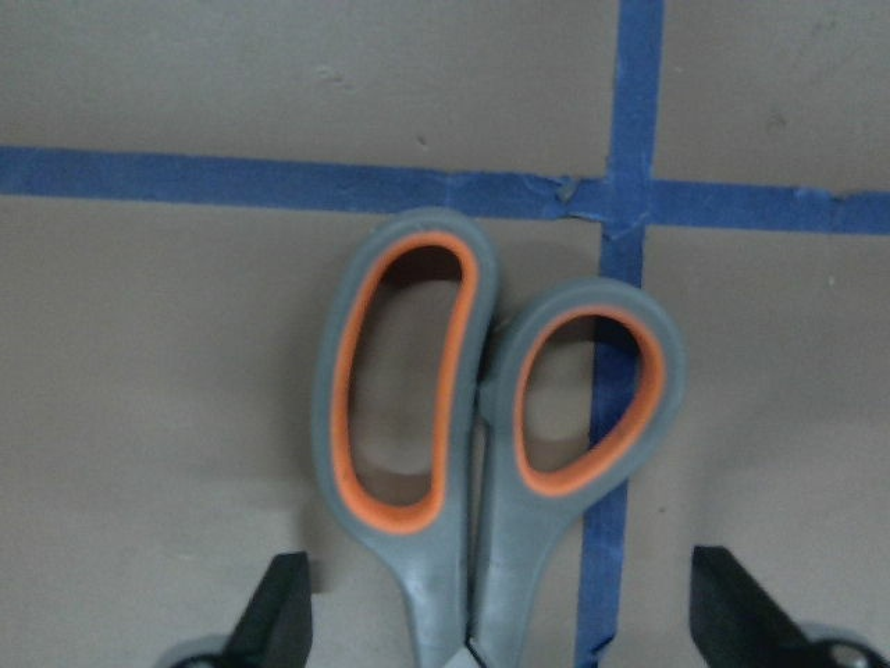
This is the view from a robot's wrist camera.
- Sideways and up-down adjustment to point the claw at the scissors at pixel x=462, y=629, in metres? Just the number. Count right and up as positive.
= -0.008, -0.007
